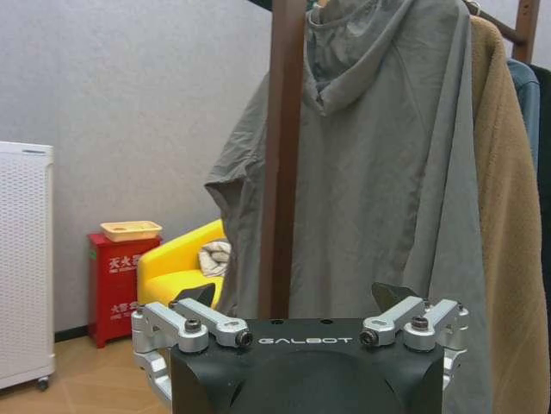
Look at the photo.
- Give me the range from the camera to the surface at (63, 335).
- 5.7 feet
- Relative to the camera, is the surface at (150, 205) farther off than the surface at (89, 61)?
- yes
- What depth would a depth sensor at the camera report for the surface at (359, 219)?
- 1.5 feet
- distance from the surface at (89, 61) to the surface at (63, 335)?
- 4.6 feet
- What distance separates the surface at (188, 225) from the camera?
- 6.9 feet
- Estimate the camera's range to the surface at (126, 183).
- 6.0 feet
